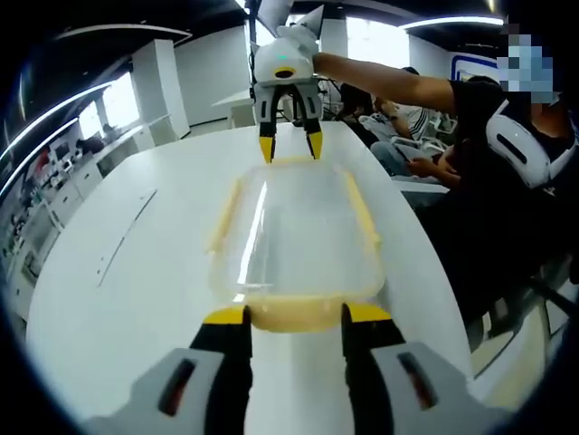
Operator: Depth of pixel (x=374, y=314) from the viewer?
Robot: Approximately 0.086 m.
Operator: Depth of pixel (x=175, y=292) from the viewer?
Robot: Approximately 0.204 m.
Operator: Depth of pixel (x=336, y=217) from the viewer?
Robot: Approximately 0.233 m.
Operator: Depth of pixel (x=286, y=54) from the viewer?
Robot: Approximately 0.166 m.
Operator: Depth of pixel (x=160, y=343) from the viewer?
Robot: Approximately 0.148 m.
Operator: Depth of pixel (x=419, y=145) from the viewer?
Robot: Approximately 1.070 m.
